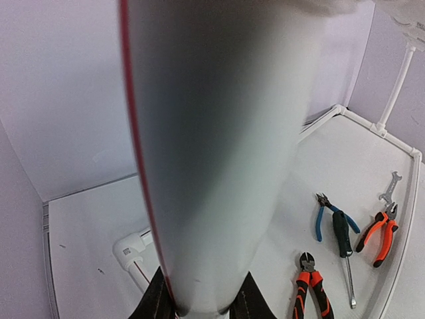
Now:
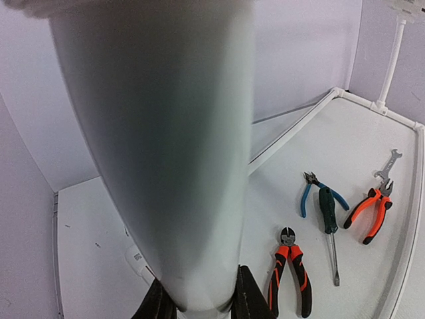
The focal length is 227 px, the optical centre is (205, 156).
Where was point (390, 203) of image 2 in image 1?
[396, 227]
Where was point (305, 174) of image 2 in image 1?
[317, 196]
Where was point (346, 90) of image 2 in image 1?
[346, 107]
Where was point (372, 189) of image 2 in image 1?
[380, 213]
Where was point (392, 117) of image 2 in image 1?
[390, 141]
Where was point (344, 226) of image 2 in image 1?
[357, 250]
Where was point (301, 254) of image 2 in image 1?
[321, 279]
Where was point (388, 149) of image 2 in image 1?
[389, 171]
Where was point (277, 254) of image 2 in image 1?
[298, 281]
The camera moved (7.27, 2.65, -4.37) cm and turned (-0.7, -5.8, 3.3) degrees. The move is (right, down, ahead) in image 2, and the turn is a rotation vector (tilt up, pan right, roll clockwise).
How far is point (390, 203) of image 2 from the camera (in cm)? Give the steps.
Same point in image 1: (396, 227)
Lens distortion: too large to triangulate
Depth ≈ 35.4 cm
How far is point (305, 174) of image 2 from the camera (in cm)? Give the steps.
Same point in image 1: (317, 196)
Lens distortion: too large to triangulate
Depth ≈ 46.9 cm
